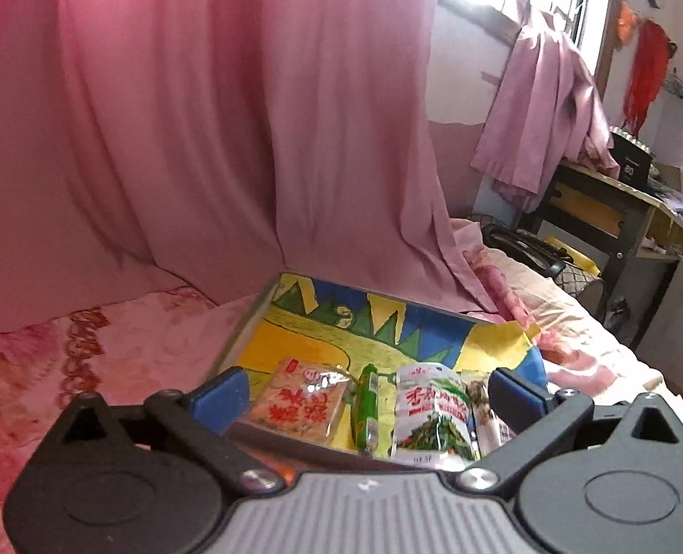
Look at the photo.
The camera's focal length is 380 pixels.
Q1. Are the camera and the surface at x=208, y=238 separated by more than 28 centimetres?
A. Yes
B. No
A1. A.

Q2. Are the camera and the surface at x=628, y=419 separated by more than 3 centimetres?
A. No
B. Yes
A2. B.

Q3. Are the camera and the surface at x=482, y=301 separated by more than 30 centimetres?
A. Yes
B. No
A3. A.

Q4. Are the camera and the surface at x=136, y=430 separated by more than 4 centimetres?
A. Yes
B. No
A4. A.

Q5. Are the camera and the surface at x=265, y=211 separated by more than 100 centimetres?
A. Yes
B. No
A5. B.

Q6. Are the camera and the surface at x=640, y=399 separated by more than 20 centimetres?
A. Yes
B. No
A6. B.

